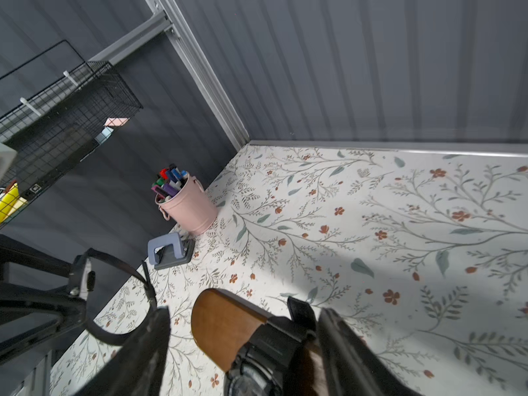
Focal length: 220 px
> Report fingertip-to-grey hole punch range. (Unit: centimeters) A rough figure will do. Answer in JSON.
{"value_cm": 42}
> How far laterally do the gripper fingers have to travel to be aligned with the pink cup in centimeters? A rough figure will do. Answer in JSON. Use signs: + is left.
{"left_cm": 12}
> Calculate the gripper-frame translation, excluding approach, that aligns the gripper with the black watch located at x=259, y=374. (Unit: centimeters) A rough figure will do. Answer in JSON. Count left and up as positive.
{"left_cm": -1, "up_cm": -5}
